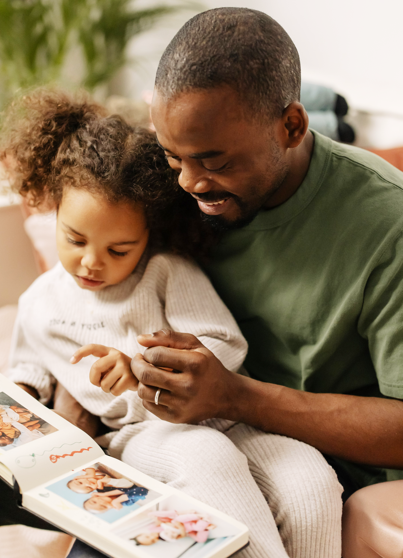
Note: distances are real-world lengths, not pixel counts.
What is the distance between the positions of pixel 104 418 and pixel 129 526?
0.40 metres

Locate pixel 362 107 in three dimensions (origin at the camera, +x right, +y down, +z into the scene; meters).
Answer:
(0.45, -0.48, 1.65)

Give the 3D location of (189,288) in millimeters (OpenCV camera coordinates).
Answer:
(-23, 17, 1075)

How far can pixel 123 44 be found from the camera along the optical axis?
8.61ft

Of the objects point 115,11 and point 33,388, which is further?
point 115,11

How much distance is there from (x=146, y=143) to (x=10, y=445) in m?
0.56

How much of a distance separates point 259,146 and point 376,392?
494 millimetres

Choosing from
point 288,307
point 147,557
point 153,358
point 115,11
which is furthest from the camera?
point 115,11

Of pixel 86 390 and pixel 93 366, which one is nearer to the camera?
pixel 93 366

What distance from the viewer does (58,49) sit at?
2.57m

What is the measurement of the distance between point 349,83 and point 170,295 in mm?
1031

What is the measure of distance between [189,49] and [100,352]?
477 mm

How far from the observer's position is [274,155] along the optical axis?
0.90 metres

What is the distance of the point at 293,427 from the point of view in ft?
3.11

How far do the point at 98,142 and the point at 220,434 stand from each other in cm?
55

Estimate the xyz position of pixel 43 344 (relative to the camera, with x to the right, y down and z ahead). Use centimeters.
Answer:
(-31, 13, 116)

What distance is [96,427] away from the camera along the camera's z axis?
1145mm

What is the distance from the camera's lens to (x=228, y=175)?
2.90 feet

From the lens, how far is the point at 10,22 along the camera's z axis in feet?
8.11

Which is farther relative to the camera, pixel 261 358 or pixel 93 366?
pixel 261 358

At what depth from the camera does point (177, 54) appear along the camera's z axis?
32.8 inches

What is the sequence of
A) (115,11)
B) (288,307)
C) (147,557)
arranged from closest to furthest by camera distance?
(147,557)
(288,307)
(115,11)

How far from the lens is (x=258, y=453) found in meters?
0.94
